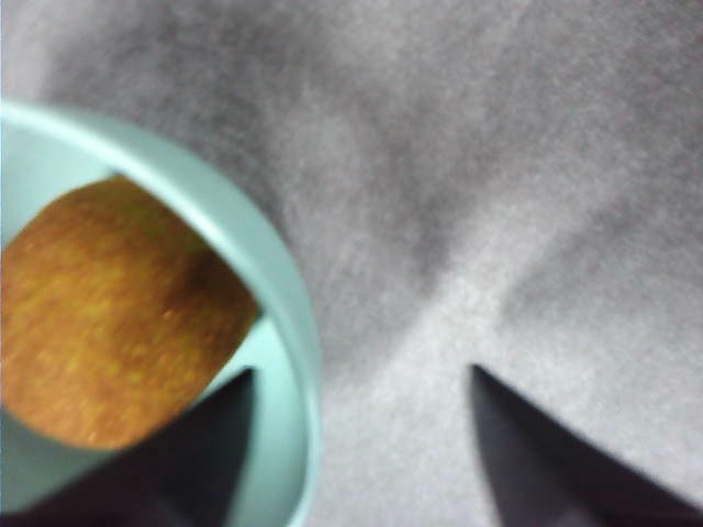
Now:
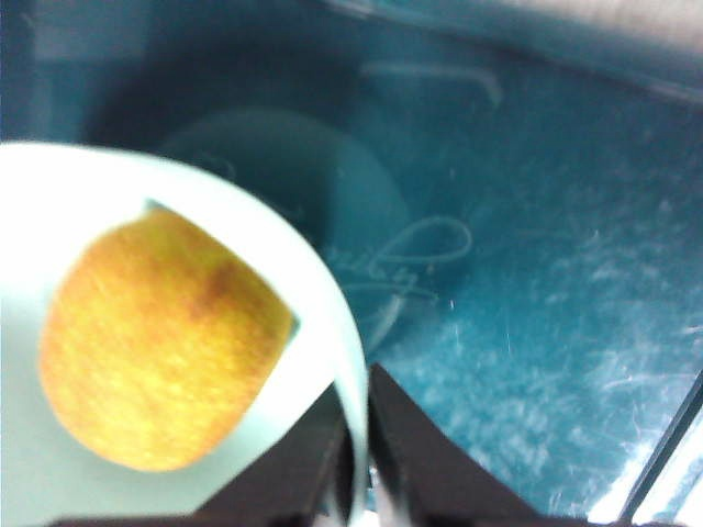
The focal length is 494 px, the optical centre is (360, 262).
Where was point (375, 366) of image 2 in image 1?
on the gripper
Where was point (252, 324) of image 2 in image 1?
moved
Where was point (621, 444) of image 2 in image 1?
out of view
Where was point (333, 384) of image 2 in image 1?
on the gripper
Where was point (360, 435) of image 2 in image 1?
moved
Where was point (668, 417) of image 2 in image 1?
out of view
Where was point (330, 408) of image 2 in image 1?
on the gripper
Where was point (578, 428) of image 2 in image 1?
out of view
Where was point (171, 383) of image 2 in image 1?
moved
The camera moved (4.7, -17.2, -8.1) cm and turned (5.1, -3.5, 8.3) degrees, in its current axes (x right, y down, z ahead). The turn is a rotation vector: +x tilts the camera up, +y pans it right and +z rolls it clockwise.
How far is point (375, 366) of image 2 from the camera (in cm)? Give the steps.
In image 1: it moves with the camera, so can't triangulate
Depth by eye ≈ 12.0 cm
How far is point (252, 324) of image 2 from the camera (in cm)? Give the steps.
In image 1: it moved, so can't triangulate
Depth by eye ≈ 11.8 cm
